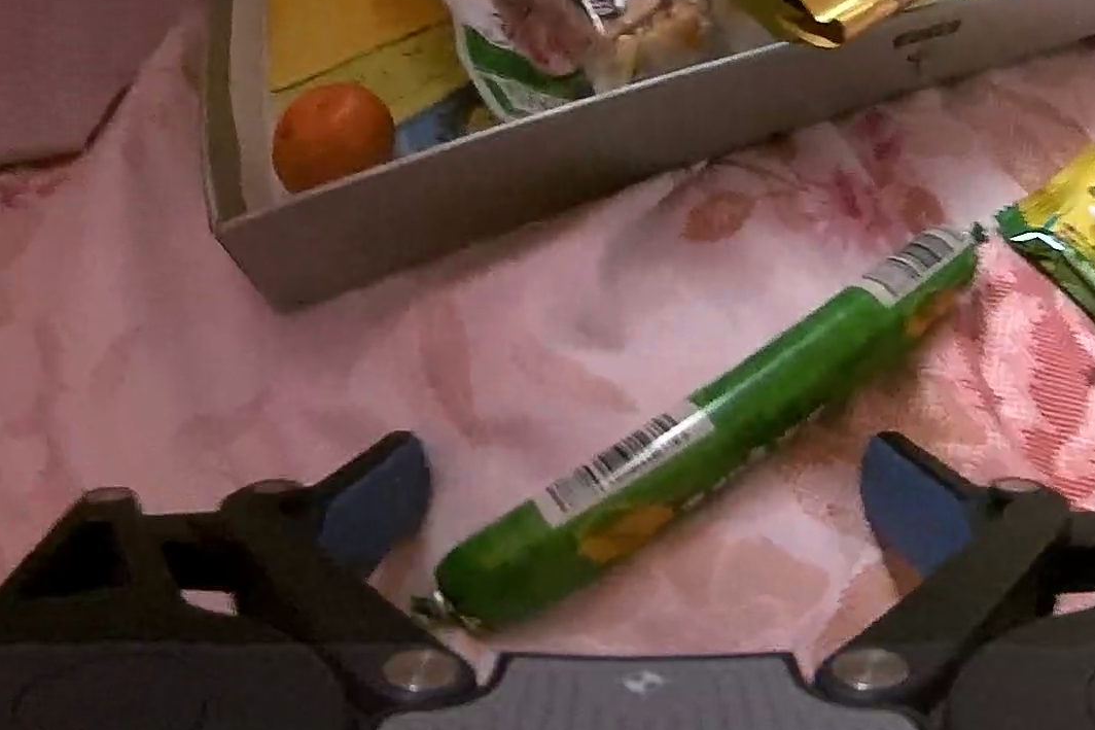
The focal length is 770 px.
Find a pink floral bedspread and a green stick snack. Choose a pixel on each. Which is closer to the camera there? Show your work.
Pink floral bedspread: at (72, 340), depth ≈ 15.9 cm
Green stick snack: at (609, 508), depth ≈ 13.4 cm
Depths: 13.4 < 15.9
Closer to the camera: green stick snack
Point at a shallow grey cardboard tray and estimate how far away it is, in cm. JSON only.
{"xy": [323, 242], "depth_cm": 16.5}
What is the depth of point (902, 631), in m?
0.065
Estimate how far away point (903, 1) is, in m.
0.171
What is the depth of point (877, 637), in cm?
6.4
